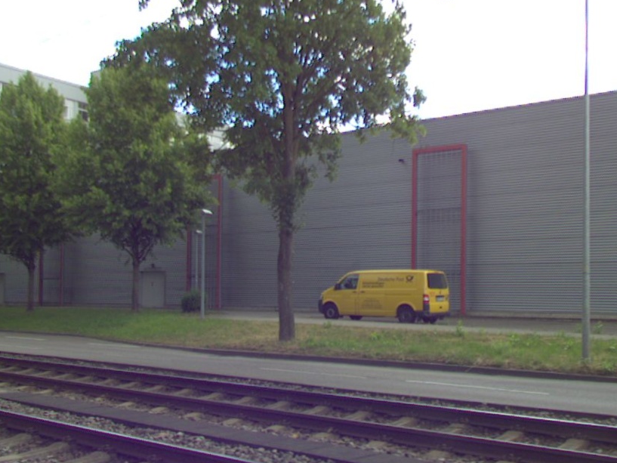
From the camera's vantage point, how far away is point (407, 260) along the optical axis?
35831mm

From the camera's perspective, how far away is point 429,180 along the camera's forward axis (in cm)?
3559

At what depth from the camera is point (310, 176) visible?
23.0m

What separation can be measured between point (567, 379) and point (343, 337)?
28.6ft

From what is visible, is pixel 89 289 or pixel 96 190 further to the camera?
pixel 89 289

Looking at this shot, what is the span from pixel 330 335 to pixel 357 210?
15.2 meters

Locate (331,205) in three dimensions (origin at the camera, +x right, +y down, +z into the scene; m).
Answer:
(1.18, -1.24, 38.78)

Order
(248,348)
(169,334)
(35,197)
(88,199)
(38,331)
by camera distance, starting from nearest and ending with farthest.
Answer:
(248,348) < (169,334) < (88,199) < (38,331) < (35,197)

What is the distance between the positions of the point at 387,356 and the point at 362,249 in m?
19.0

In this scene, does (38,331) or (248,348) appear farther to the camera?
(38,331)

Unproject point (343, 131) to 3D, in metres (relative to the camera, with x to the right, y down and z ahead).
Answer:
(1.12, -3.07, 24.06)

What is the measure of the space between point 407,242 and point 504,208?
4.98m

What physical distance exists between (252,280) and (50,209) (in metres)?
11.8

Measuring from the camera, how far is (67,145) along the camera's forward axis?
37.5 meters

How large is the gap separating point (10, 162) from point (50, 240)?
15.1ft

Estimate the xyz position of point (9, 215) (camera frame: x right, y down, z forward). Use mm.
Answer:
(-16173, -802, 40682)

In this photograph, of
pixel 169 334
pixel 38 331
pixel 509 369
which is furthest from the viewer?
pixel 38 331

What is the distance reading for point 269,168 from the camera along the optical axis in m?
22.5

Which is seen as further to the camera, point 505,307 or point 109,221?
point 109,221

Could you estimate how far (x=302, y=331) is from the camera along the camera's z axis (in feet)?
80.7

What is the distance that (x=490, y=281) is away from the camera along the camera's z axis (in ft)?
109

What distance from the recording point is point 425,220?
35408 mm

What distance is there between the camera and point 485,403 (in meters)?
10.9
